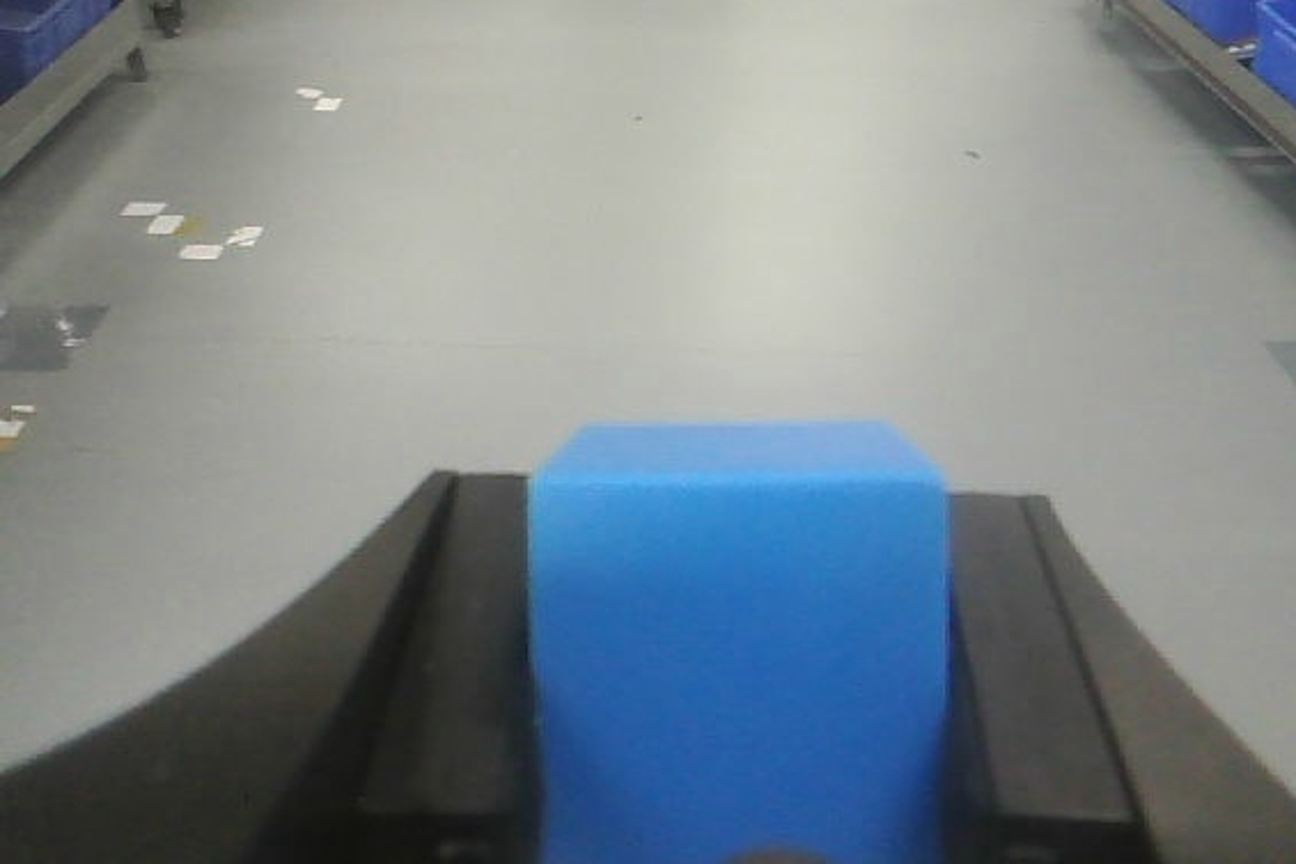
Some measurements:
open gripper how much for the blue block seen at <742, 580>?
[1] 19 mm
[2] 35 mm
2
